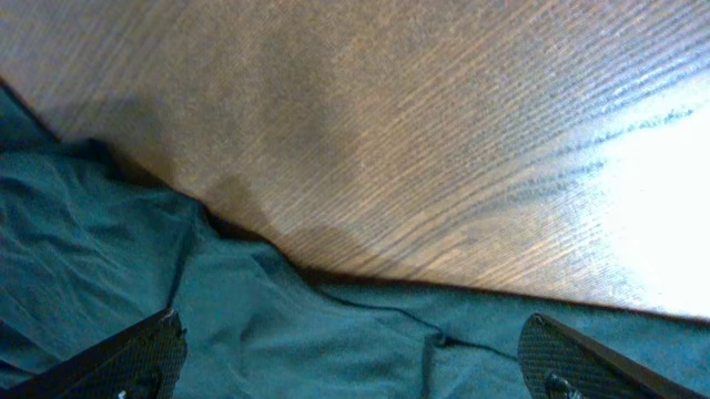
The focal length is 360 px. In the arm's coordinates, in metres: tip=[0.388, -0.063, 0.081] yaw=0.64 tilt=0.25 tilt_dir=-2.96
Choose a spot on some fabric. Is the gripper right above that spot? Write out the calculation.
Fabric: at (114, 253)
Spot straight below the gripper: (393, 212)
Gap right in the picture ~ -0.171 m
Gap up in the picture ~ -0.039 m
Picture right, in the arm's axes = (cos(yaw), sin(yaw)) = (cos(0.64), sin(0.64)) = (0.802, 0.597)
Picture up, in the arm's axes = (-sin(yaw), cos(yaw)) = (-0.597, 0.802)
Move = gap right * picture right + gap up * picture up = -0.171 * (0.802, 0.597) + (-0.039) * (-0.597, 0.802) = (-0.114, -0.133) m
Goal = tip + move = (0.388, -0.063) + (-0.114, -0.133) = (0.274, -0.196) m
Distance to move = sqrt((-0.114)**2 + (-0.133)**2) = 0.175 m
Lined up (within 0.02 m)? 0.175 >= 0.02, so no
